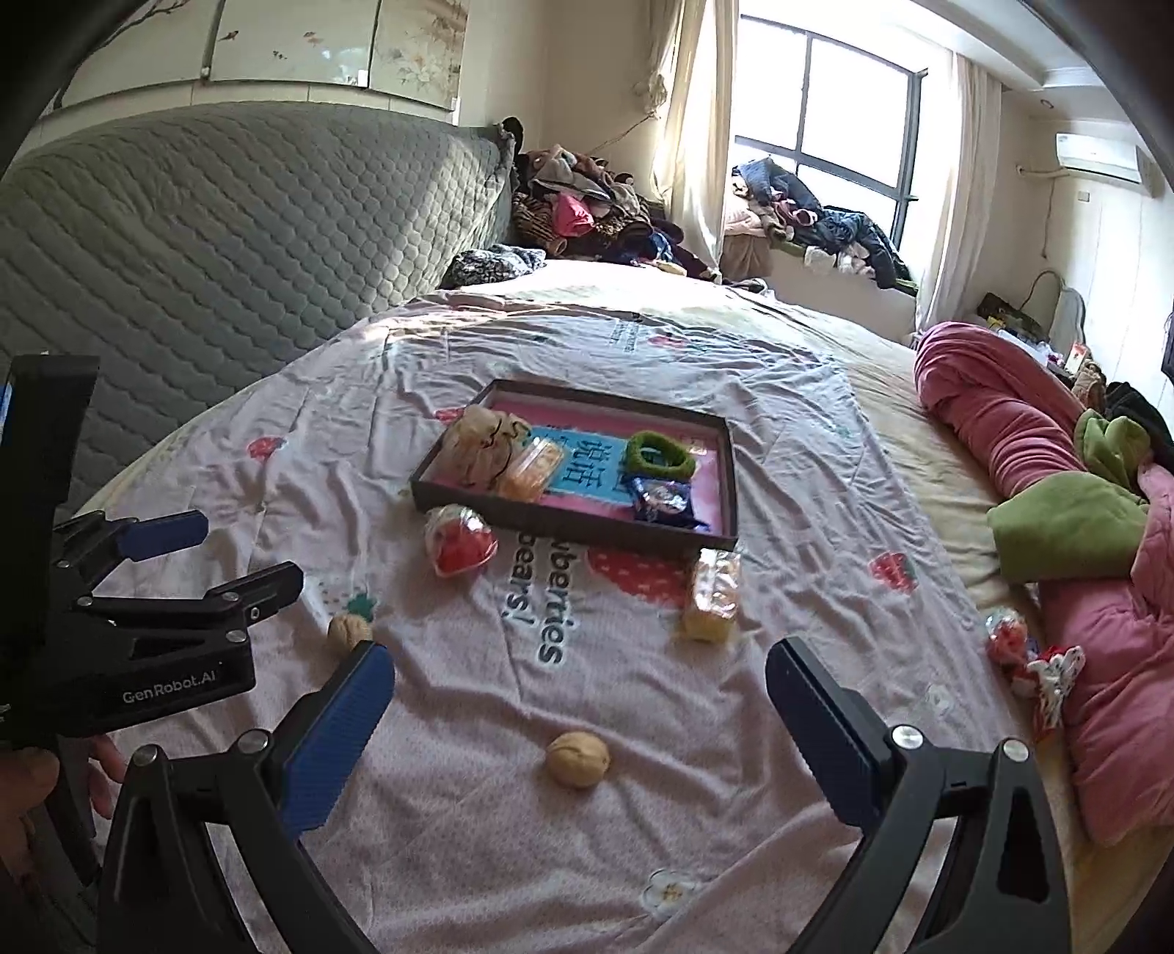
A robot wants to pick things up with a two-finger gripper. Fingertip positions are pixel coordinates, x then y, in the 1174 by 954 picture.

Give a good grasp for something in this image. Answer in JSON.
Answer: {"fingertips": [[416, 558], [501, 537]]}

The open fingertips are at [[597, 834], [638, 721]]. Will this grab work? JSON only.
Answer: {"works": false, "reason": "misses"}

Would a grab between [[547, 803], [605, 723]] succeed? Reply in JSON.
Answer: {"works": true}

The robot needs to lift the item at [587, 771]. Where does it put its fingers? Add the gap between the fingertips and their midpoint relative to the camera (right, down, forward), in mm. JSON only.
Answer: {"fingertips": [[528, 750], [627, 771]], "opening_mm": 58, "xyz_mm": [-3, 143, 232]}

